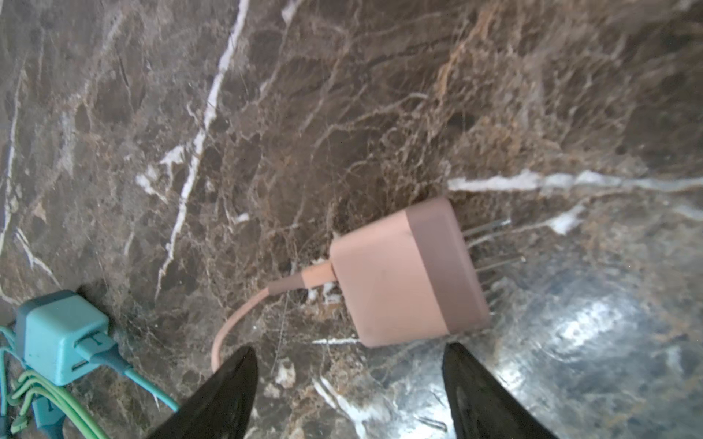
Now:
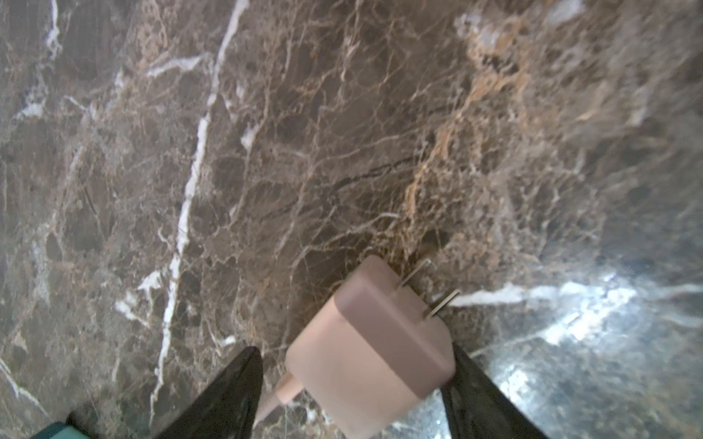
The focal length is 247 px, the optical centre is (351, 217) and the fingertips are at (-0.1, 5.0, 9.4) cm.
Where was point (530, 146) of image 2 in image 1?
[571, 29]
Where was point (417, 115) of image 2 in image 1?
out of view
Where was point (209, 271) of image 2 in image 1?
[232, 147]
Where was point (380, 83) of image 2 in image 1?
out of view
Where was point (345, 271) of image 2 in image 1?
[365, 152]
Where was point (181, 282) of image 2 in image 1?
[203, 157]
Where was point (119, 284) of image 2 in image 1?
[142, 158]
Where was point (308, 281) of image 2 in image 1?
[328, 160]
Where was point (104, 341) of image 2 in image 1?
[121, 214]
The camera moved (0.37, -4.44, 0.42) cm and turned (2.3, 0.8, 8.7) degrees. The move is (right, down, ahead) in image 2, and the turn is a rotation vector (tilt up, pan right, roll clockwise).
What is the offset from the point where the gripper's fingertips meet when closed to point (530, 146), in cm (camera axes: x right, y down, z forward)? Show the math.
In image 1: (571, 29)
Lens distortion: small
With the camera's turn undone = (571, 29) rotated by (-2.3, -0.8, -8.7) degrees = (529, 17)
Shift in y = 17 - 146 = -129 px
Pixels from centre = 17 - 217 = -200 px
Depth = (focal length * move down - pixels from centre * move ahead) / shift = (247 * (-4.44) - (-200) * 0.42) / (-129) = (-1096.68 - (-84)) / (-129) = -1012.68 / (-129) = 7.9 cm
Right of the camera ≈ 5.7 cm
Down from the camera ≈ -2.1 cm
From the fingertips = (right, down, depth) - fingertips = (5.7, -2.1, 7.9) - (-0.1, 5.0, 9.4) = (5.8, -7.1, -1.5) cm
Would closing now pinch that exact spot? no
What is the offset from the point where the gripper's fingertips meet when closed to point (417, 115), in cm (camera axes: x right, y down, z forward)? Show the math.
In image 1: out of view, so can't triangulate
Estimated depth ≈ 9.1 cm
Right of the camera ≈ 2.4 cm
Down from the camera ≈ -3.5 cm
From the fingertips = (right, down, depth) - fingertips = (2.4, -3.5, 9.1) - (-0.1, 5.0, 9.4) = (2.5, -8.5, -0.3) cm
Would closing now pinch that exact spot? no
